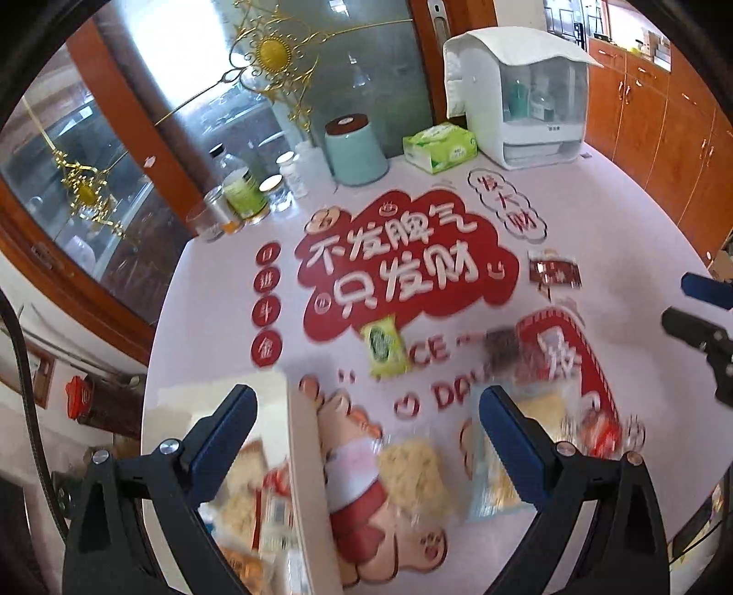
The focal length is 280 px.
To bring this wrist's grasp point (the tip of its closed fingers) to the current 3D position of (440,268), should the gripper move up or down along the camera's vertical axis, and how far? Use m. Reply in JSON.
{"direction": "up", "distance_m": 0.094}

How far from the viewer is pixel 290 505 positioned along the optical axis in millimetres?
226

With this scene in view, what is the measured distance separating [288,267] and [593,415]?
49.5cm

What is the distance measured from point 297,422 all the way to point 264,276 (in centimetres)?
29.8

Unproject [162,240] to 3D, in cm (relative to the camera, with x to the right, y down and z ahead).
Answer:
(-124.4, -43.4, 137.3)

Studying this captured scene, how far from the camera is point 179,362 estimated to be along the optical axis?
1.388 feet

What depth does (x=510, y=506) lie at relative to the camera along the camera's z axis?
0.199 meters

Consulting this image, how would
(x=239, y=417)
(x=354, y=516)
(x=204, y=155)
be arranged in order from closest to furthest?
(x=239, y=417) → (x=354, y=516) → (x=204, y=155)

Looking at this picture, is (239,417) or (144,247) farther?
(144,247)

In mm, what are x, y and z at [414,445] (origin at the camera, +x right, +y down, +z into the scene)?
(49, 132, 252)

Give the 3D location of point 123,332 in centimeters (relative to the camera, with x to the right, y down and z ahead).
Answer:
(-104.3, 9.4, 88.7)

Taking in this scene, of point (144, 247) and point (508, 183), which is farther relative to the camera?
point (144, 247)

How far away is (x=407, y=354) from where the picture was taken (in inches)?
12.98

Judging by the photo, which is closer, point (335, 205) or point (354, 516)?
point (354, 516)

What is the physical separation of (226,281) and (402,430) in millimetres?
416

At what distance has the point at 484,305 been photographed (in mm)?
336

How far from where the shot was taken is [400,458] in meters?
0.245

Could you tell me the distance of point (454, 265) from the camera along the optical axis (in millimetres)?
380

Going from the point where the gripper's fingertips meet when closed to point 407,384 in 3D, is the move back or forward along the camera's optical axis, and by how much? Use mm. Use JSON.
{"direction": "forward", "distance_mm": 181}

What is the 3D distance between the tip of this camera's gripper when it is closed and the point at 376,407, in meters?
0.191

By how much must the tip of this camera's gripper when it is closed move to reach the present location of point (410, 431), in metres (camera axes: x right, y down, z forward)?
(0.049, 0.096, 0.152)

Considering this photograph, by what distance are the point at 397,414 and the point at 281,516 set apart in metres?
0.167

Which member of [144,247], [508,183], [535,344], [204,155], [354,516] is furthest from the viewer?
[144,247]

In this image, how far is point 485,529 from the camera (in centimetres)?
20.1

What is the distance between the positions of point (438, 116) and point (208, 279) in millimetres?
627

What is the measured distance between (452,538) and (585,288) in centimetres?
35.5

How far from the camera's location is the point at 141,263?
3.567 ft
